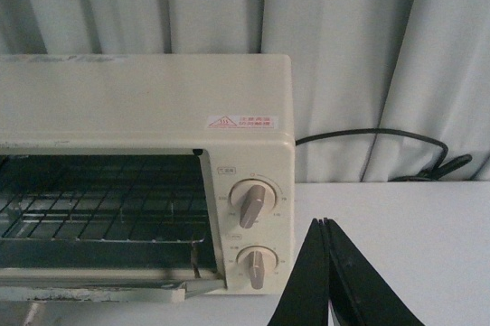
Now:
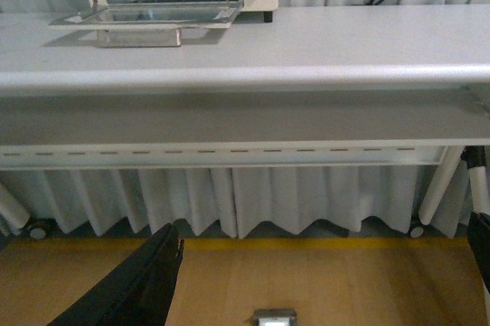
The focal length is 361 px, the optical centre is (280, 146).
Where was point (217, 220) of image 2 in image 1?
hidden
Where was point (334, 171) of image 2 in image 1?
hidden
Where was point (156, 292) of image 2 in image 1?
on the gripper
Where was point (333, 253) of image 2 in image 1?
hidden
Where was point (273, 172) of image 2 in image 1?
hidden
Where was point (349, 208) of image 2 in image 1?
hidden
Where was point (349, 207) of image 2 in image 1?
hidden
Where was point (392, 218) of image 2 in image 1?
hidden
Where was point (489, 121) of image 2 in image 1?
out of view
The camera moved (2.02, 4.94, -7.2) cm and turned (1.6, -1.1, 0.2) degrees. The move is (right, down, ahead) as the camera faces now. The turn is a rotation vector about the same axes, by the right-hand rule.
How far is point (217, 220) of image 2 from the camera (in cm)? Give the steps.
Same point in image 1: hidden, so can't triangulate
Estimated depth ≈ 118.1 cm
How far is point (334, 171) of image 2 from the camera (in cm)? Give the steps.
Same point in image 1: hidden, so can't triangulate
Estimated depth ≈ 101.7 cm
